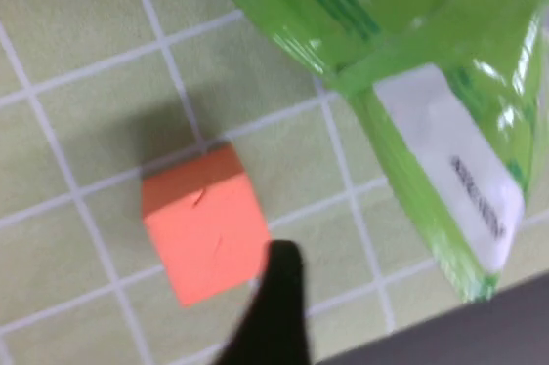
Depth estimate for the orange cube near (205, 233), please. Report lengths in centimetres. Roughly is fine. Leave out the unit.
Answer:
19
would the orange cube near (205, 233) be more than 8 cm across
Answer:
No.
